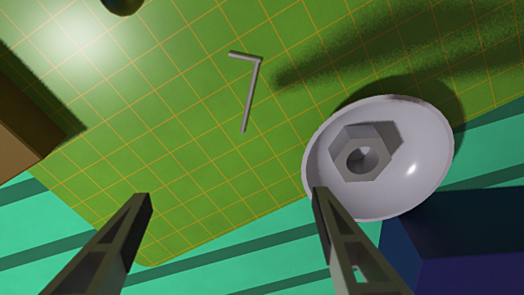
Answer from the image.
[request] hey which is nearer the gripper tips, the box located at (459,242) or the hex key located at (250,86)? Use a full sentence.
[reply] In the comparison of the box located at (459,242) and the hex key located at (250,86), the gripper's nearest is the hex key.
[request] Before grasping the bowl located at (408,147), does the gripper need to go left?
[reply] No.
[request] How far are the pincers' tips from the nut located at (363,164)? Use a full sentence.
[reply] Measured at the fingertips, my distance to the nut located at (363,164) is 0.119m.
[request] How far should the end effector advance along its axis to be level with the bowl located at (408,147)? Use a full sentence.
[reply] The gripper's remaining advance to be level with the bowl located at (408,147) is 0.087m.
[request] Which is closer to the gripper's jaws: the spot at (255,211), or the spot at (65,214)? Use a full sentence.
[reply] Of the spot at (255,211) and the spot at (65,214), the one the claw is nearest to is the spot at (255,211).
